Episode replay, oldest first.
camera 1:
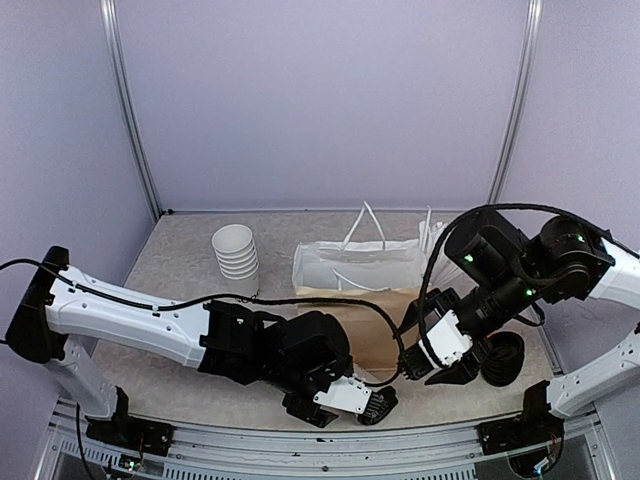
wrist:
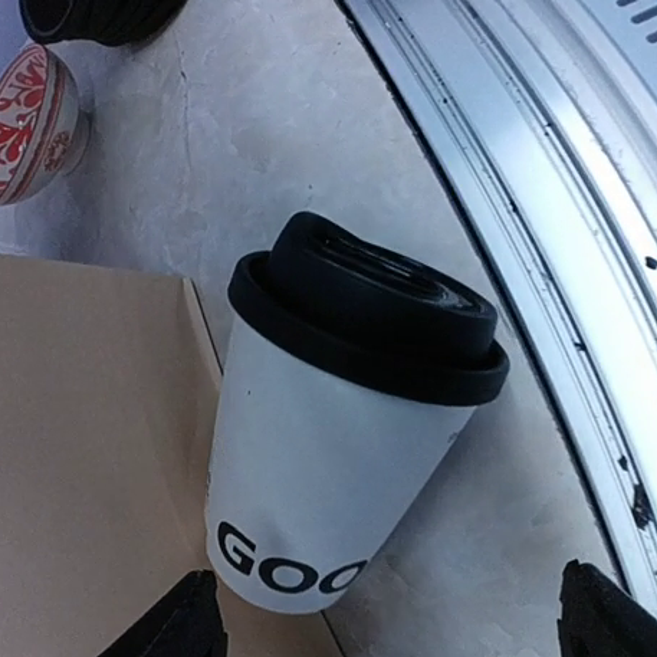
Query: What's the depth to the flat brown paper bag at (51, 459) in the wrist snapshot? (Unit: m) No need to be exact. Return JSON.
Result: {"value_m": 0.14}
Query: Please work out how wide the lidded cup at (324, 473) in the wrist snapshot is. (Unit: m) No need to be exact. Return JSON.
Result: {"value_m": 0.07}
